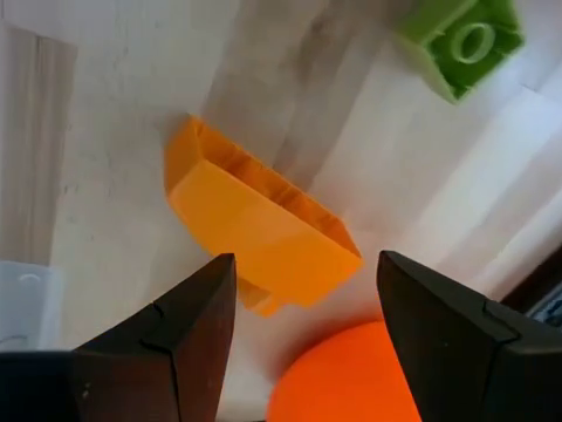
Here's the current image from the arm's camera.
[INFO] viewer distance to the point at x=152, y=206 (m): 0.164
[INFO] camera-nearest of the small green brick at pixel x=463, y=42 and the point at x=410, y=320: point at x=410, y=320
[INFO] spatial distance the point at x=404, y=406 to the orange brick at pixel x=256, y=239 (m): 0.137
[INFO] 3D distance between the point at x=398, y=34 and the small green brick at pixel x=463, y=42 (m): 0.023
[INFO] the point at x=404, y=406 distance to camera (m): 0.208
[INFO] nearer of the point at x=138, y=292 and the point at x=398, y=34: point at x=398, y=34
[INFO] the point at x=438, y=126 range from camera (m): 0.176
[INFO] the orange brick at pixel x=256, y=239 camera distance (m): 0.148
